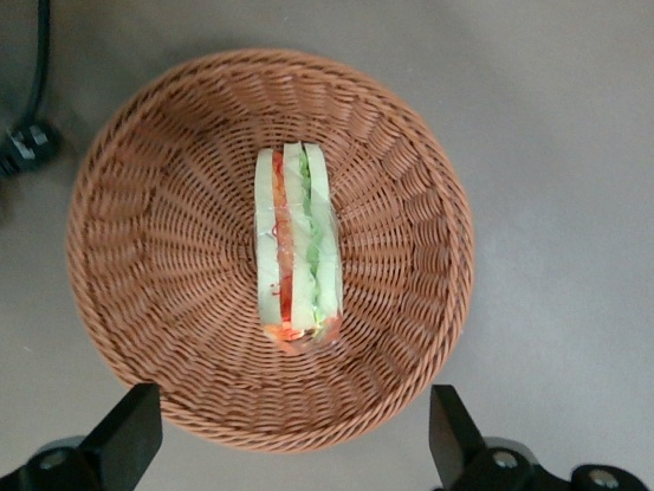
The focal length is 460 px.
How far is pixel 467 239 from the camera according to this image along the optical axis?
0.31 metres

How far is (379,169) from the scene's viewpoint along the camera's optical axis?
34.9 cm

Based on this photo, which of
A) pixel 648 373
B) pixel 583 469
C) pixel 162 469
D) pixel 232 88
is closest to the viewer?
pixel 583 469

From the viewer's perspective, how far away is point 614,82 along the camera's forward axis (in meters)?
0.34

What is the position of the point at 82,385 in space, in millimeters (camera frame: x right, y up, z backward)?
(-221, -126, -416)

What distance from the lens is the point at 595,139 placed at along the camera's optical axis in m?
0.34

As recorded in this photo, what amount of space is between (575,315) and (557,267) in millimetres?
43

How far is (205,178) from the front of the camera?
36.1cm

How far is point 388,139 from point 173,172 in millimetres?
170

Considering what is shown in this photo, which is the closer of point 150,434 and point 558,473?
point 150,434

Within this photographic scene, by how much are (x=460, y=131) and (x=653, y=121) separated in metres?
0.14

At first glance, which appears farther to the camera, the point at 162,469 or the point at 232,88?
the point at 162,469

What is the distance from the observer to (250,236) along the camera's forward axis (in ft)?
1.18

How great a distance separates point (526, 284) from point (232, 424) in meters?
0.26

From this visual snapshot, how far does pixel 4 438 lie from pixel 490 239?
1.561 ft

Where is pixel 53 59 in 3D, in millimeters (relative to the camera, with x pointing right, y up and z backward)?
(-218, 148, -366)

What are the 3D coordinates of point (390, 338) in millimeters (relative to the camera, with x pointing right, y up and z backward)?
(50, -74, -362)

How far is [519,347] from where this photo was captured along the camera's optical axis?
37.7 cm

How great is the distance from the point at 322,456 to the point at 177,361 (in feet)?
0.50

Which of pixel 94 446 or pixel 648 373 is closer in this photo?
pixel 94 446

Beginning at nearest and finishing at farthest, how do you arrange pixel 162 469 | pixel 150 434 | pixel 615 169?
pixel 150 434, pixel 615 169, pixel 162 469

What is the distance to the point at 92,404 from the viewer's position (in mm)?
419

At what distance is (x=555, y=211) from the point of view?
14.00 inches
